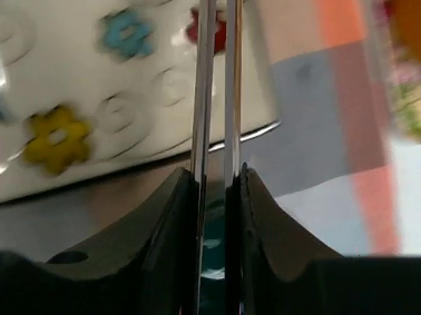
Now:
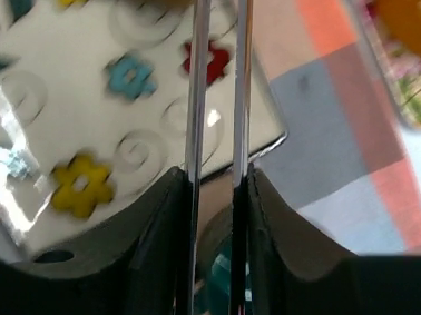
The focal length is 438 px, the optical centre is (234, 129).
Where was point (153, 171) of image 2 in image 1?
[136, 137]
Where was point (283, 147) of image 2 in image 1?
[273, 134]
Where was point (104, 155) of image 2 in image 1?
[86, 111]
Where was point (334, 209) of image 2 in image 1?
[311, 203]
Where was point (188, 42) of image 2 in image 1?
[195, 10]
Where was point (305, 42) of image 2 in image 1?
[314, 31]
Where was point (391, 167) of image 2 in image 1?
[373, 171]
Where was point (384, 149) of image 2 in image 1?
[369, 152]
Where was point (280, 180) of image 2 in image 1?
[262, 166]
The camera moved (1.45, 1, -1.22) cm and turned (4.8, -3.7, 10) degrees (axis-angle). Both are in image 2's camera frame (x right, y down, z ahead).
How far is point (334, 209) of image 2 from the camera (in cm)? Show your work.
In image 1: (311, 203)
Lens distortion: small
With the camera's turn undone = (311, 203) rotated by (-4.8, 3.7, -10) degrees = (357, 225)
Parallax in x = 357 − 334 = 23 px
Pixels from centre = 357 − 234 = 123 px
Depth = (focal length × move right − pixels from centre × move ahead) ÷ parallax = (438 × 1.45 − 123 × (-1.22)) ÷ 23 = (635.1 − (-150.06)) ÷ 23 = 785.16 ÷ 23 = 34.1 cm
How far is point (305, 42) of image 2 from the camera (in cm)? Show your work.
In image 1: (314, 31)
Lens distortion: small
With the camera's turn undone = (314, 31) rotated by (-4.8, 3.7, -10) degrees = (327, 53)
Parallax in x = 327 − 305 = 22 px
Pixels from centre = 327 − 234 = 93 px
Depth = (focal length × move right − pixels from centre × move ahead) ÷ parallax = (438 × 1.45 − 93 × (-1.22)) ÷ 22 = (635.1 − (-113.46)) ÷ 22 = 748.56 ÷ 22 = 34.0 cm
